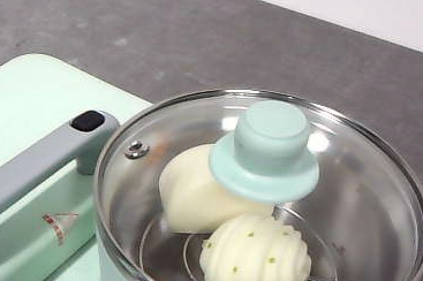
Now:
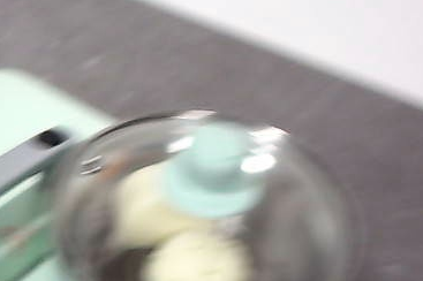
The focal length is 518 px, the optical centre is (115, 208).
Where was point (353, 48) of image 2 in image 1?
[399, 16]
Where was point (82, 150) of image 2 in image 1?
[124, 132]
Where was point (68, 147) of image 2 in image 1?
[108, 130]
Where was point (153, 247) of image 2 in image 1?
[205, 232]
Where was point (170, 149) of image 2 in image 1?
[218, 128]
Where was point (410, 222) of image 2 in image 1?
out of view
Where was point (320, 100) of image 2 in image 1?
[366, 72]
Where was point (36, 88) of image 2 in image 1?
[69, 69]
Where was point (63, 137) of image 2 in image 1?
[104, 119]
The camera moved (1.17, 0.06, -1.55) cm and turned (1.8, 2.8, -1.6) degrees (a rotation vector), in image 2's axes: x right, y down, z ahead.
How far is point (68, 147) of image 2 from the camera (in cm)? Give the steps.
Same point in image 1: (108, 130)
Lens distortion: small
Corrected for the turn = (108, 130) rotated by (-1.8, -2.8, 1.6) degrees = (85, 146)
Disparity in x = 85 - 68 = 17 px
Pixels from centre = 85 - 115 = -30 px
Depth = (focal length · move right - pixels from centre · move ahead) / disparity = (518 · 1.17 - (-30) · (-1.55)) / 17 = (606.06 - 46.5) / 17 = 559.56 / 17 = 32.9 cm
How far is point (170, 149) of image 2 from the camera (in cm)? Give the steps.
Same point in image 1: (218, 128)
Lens distortion: small
Corrected for the turn = (218, 128) rotated by (-1.8, -2.8, 1.6) degrees = (193, 148)
Disparity in x = 193 - 170 = 23 px
Pixels from centre = 193 - 115 = 78 px
Depth = (focal length · move right - pixels from centre · move ahead) / disparity = (518 · 1.17 - 78 · (-1.55)) / 23 = (606.06 - (-120.9)) / 23 = 726.96 / 23 = 31.6 cm
